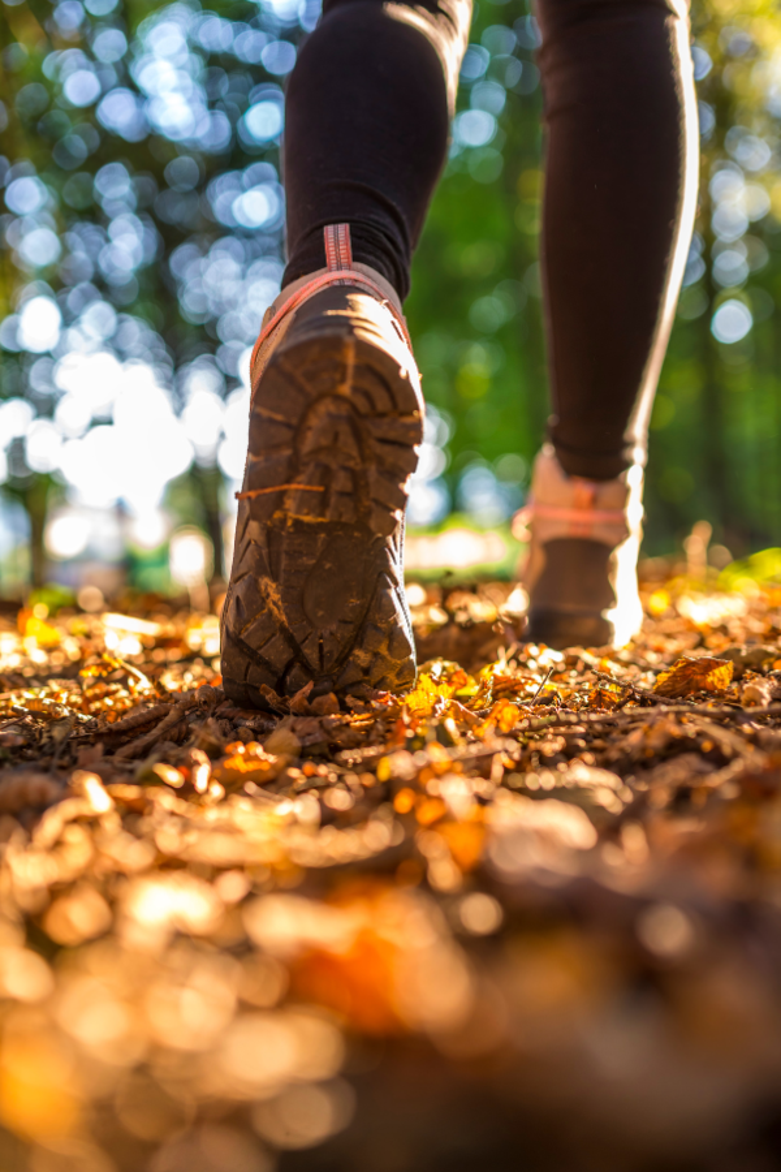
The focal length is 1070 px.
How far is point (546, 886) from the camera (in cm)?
35.9
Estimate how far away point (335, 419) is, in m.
0.55
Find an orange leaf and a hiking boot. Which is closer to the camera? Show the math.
Orange leaf: pixel (694, 677), depth ≈ 64.8 cm
Hiking boot: pixel (327, 491), depth ≈ 56.3 cm
Depths: 56.3 < 64.8
Closer to the camera: hiking boot
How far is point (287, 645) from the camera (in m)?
0.59
